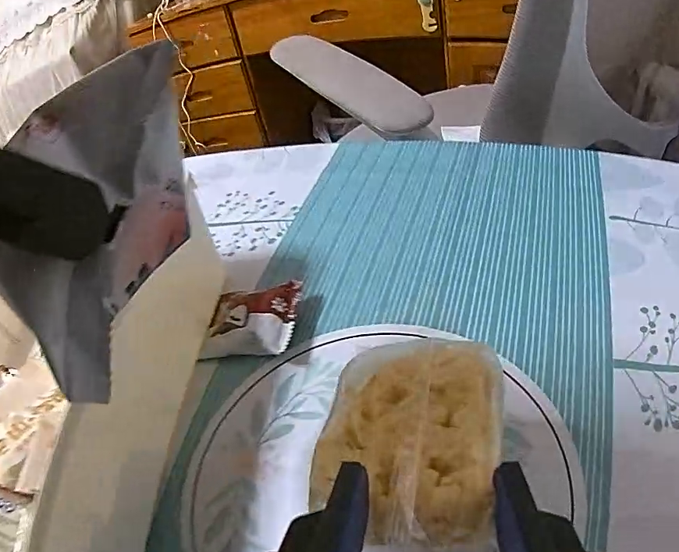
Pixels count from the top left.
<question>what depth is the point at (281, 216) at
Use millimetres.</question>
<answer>375 millimetres</answer>
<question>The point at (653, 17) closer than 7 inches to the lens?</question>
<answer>no</answer>
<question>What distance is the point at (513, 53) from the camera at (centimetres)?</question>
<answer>36.0 centimetres</answer>
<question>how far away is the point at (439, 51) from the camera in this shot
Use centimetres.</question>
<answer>97.0 centimetres</answer>
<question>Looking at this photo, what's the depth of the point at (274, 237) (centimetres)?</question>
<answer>35.8 centimetres</answer>
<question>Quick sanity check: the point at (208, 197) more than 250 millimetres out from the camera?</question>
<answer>yes</answer>
